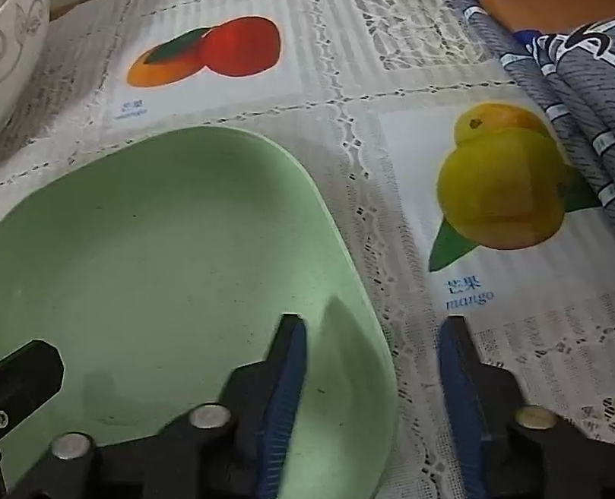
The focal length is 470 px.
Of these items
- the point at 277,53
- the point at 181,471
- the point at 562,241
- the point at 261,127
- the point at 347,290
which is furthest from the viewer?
the point at 277,53

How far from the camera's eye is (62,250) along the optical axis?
0.165 m

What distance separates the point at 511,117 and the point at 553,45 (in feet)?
0.115

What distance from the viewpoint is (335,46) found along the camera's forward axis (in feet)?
0.707

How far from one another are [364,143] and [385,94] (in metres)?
0.030

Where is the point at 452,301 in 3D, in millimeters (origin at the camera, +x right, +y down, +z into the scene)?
(47, 18, 149)

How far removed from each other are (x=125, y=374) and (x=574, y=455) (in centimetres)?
13.8

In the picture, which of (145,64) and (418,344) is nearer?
(418,344)

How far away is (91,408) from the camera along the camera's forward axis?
5.76 inches

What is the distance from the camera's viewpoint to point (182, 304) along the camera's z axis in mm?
159

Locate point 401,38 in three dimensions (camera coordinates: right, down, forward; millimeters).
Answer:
(45, -106, 215)

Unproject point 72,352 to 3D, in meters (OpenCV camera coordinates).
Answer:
(-0.088, 0.039, 0.156)

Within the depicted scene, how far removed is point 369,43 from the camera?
214 millimetres

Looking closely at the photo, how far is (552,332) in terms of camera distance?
13.9cm

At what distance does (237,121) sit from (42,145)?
0.107 meters

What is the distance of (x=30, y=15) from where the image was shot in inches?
7.55

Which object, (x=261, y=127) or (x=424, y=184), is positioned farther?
(x=261, y=127)

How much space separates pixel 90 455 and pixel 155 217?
0.112 m

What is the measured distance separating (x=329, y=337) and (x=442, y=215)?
0.062m

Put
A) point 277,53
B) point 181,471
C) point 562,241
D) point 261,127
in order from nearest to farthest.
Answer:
point 181,471
point 562,241
point 261,127
point 277,53

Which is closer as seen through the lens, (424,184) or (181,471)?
(181,471)

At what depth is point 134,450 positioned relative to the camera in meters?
0.074

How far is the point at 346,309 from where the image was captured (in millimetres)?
133
